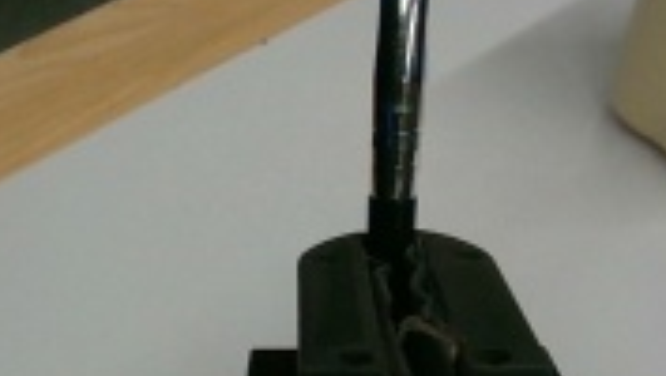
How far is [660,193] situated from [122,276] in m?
0.206

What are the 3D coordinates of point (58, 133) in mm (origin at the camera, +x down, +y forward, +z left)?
(-24, 370, 124)

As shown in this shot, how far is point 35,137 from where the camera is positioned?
1.204ft

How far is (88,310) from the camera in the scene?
0.928ft

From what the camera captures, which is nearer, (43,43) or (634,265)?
(634,265)

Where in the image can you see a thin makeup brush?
(400, 35)

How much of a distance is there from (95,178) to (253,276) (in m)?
0.081

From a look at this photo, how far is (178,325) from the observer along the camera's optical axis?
0.913 feet

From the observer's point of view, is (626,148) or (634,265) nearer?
(634,265)

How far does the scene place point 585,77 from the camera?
363mm

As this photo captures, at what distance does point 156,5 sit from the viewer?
1.407 ft

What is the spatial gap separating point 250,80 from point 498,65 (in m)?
0.109

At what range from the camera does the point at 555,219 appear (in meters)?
0.310

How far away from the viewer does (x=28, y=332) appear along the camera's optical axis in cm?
27.6

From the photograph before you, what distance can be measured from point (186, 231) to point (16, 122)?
0.121m

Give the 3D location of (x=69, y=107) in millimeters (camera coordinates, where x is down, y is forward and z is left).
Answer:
(-37, 380, 122)

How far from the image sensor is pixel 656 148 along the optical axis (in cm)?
33.5

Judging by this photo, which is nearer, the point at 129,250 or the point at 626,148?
the point at 129,250
